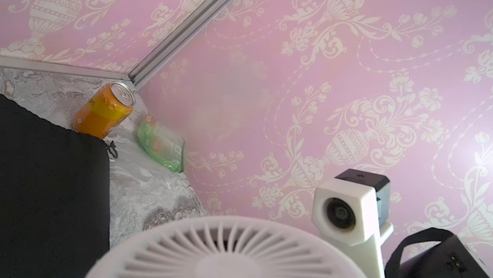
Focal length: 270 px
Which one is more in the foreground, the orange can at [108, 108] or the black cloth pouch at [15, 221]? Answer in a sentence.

Looking at the orange can at [108, 108] and the black cloth pouch at [15, 221], the camera sits closer to the black cloth pouch.

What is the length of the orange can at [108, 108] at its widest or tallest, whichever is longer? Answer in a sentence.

The physical length of the orange can at [108, 108] comes to roughly 11.6 cm.

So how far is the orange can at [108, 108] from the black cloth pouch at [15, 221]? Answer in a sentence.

In the real scene, the orange can at [108, 108] and the black cloth pouch at [15, 221] are separated by 21.0 cm, point to point.

